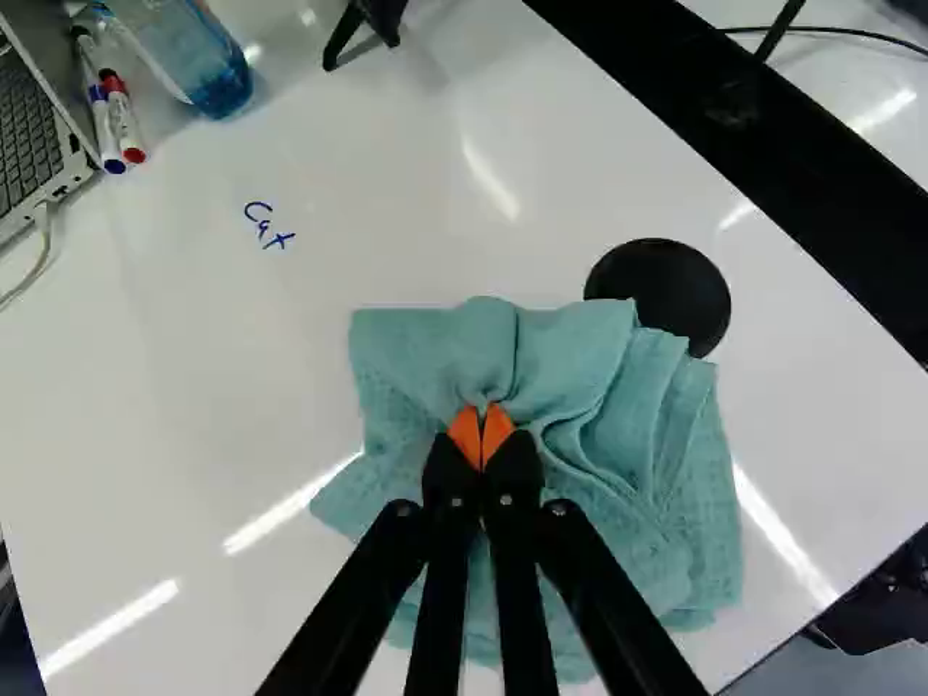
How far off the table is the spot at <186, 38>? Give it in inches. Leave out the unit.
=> 2.4
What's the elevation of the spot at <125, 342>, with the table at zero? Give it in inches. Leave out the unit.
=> 0.0
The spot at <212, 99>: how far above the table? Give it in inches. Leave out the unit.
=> 0.8
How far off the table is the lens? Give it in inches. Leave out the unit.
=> 8.6
